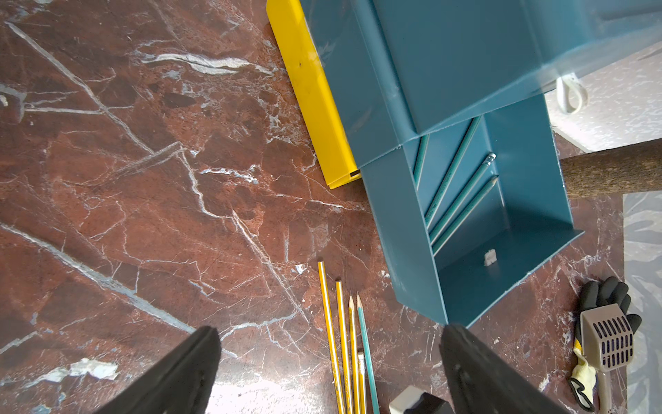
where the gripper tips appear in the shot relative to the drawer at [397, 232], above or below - Below.
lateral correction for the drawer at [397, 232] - 5.4 cm right.
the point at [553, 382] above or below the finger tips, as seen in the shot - Below.
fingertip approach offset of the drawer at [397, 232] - 9.3 cm.
